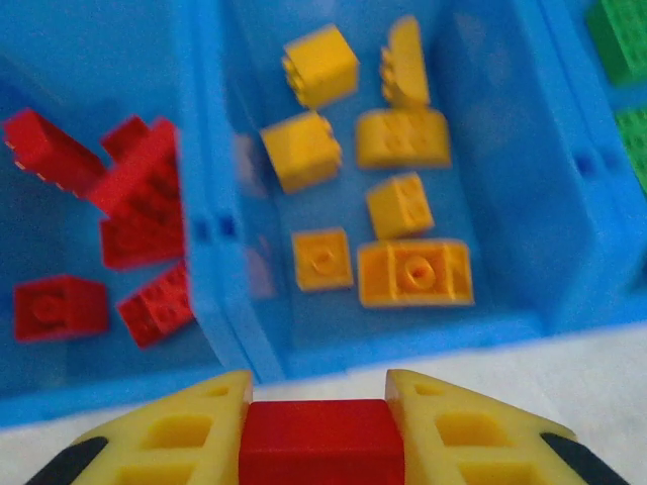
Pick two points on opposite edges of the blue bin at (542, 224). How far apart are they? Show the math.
Physical size ≈ 17.0 cm
Opposite edges: (190, 192), (625, 159)
Apparent size = √((625 − 190)² + (192 − 159)²) = 436 px
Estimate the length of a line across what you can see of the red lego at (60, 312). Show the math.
Physical size ≈ 3.5 cm
Opposite edges: (58, 276), (62, 337)
Apparent size = √((62 − 58)² + (337 − 276)²) = 61 px
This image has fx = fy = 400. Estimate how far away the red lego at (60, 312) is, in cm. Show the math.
Depth = focal length × physical size / apparent size = 400 × 3.5 / 61 = 23.0 cm
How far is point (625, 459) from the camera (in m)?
0.224
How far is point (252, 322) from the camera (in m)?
0.156
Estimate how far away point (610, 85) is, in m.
0.278
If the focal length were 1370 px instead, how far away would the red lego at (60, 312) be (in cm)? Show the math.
Depth = focal length × physical size / apparent size = 1370 × 3.5 / 61 = 78.6 cm
